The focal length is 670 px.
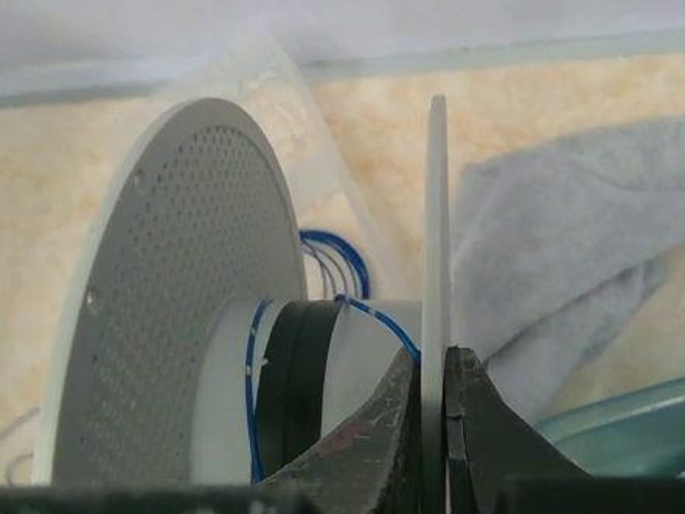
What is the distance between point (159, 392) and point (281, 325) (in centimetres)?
4.3

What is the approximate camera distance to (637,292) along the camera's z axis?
404mm

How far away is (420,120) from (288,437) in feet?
1.375

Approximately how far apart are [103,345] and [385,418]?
6.5 centimetres

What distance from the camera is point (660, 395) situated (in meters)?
0.332

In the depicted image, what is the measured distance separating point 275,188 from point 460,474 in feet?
0.523

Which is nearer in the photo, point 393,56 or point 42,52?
point 393,56

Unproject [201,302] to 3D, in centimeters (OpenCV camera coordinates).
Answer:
(-3.5, 1.2, 17.9)

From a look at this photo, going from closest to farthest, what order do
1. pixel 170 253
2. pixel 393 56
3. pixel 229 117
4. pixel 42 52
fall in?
pixel 170 253 → pixel 229 117 → pixel 393 56 → pixel 42 52

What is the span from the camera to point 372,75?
1.957ft

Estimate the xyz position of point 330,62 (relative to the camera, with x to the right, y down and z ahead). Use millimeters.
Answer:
(-9, -176, 623)

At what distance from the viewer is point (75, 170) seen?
0.699m

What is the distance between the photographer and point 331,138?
0.586 meters

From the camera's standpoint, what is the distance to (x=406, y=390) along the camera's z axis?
111 mm

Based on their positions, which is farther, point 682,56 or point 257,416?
point 682,56

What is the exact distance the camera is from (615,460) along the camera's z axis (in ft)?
1.320

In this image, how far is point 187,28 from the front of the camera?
643 mm

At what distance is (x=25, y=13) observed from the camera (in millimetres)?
670

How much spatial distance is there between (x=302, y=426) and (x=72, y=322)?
0.225 feet

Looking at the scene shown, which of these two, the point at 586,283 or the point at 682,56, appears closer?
the point at 586,283

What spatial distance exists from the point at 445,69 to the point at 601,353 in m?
0.277

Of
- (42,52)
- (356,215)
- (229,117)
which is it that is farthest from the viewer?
(42,52)

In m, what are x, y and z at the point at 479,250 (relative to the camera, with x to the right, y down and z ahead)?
(0.093, -0.004, 0.449)
